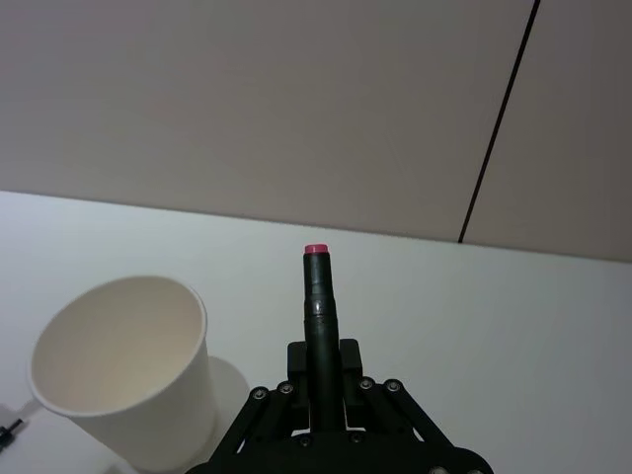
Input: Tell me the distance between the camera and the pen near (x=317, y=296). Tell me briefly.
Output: The pen near (x=317, y=296) sits about 169 mm away.
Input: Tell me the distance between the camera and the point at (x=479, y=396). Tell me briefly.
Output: The point at (x=479, y=396) sits about 300 mm away.
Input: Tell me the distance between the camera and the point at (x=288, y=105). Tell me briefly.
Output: The point at (x=288, y=105) sits about 363 mm away.
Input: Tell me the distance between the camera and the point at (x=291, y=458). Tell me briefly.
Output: The point at (x=291, y=458) sits about 111 mm away.
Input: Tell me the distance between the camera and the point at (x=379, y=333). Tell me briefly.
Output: The point at (x=379, y=333) sits about 343 mm away.
